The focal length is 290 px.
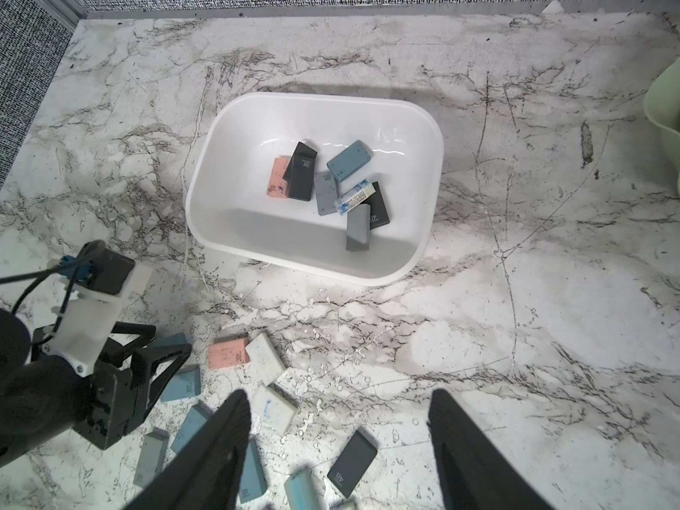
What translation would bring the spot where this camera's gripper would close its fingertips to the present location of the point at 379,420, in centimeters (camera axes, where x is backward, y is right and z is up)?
(-17.9, 3.6, -9.8)

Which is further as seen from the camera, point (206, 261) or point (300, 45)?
point (300, 45)

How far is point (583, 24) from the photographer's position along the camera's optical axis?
0.998ft

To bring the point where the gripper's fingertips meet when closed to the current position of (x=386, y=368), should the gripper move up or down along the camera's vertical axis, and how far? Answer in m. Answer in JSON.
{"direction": "down", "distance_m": 0.055}

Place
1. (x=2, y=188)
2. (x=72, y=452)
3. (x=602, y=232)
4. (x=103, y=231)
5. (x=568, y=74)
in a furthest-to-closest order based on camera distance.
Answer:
(x=2, y=188) → (x=103, y=231) → (x=72, y=452) → (x=568, y=74) → (x=602, y=232)

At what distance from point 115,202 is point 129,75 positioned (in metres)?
0.212

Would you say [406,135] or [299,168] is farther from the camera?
[299,168]

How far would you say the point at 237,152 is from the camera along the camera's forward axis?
34.7cm

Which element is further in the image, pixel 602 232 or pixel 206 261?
pixel 206 261

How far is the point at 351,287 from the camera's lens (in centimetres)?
30.8

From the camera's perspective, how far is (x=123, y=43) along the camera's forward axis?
483 millimetres

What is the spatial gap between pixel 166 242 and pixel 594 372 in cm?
47.6

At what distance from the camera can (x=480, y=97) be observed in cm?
31.6

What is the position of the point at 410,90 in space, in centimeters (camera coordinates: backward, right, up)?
(-33.9, 8.5, 18.5)

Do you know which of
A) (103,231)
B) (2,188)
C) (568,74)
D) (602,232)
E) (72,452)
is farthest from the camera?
(2,188)

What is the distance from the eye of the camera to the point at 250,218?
13.87 inches

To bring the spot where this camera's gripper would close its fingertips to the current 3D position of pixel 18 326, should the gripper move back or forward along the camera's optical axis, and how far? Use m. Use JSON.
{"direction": "forward", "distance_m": 0.078}

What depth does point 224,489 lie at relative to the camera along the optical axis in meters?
0.081

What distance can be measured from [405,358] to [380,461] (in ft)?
0.292

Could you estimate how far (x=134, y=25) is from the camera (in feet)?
1.597

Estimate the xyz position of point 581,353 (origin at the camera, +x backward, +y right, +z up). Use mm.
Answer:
(-250, 210, -80)

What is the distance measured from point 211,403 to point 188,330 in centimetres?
8.3

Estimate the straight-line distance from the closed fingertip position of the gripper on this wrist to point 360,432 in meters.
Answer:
0.212

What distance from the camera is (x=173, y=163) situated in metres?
0.402

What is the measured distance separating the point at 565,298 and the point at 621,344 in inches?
2.03

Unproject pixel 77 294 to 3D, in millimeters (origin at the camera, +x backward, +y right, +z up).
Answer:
(-228, -208, -29)

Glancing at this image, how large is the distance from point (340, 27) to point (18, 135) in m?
0.586
